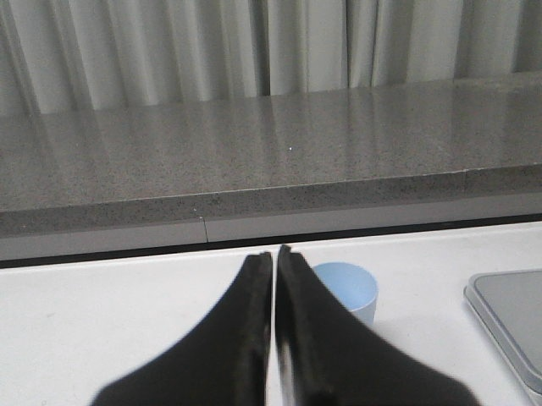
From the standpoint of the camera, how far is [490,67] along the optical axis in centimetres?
119.5

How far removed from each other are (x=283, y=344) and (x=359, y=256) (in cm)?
49.6

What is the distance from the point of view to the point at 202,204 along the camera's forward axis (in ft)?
1.943

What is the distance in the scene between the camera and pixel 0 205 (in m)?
0.608

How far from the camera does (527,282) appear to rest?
44.7cm

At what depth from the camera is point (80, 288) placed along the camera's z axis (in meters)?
0.566

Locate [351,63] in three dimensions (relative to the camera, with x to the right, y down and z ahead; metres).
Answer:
(0.220, -0.335, 1.159)

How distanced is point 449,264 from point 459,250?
38mm

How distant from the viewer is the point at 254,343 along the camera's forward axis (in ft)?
0.251

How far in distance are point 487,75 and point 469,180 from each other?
0.764 meters

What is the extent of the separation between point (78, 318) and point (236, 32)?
0.857m

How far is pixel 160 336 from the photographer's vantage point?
1.553 ft

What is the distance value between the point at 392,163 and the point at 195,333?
0.585 metres

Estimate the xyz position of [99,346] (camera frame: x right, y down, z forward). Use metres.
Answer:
(-0.192, 0.181, 0.467)

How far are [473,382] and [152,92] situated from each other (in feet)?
3.396

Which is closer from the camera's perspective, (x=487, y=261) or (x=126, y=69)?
(x=487, y=261)

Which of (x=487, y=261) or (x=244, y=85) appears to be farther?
(x=244, y=85)

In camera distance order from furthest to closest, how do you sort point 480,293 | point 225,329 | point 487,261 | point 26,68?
point 26,68, point 487,261, point 480,293, point 225,329

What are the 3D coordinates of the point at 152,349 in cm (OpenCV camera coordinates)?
(-12.9, 18.0, 45.5)

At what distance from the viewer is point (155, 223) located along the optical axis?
62.0cm

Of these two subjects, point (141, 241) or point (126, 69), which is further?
point (126, 69)

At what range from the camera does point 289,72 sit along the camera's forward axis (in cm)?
117.5

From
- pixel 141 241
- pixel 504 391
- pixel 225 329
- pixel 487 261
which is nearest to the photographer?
pixel 225 329
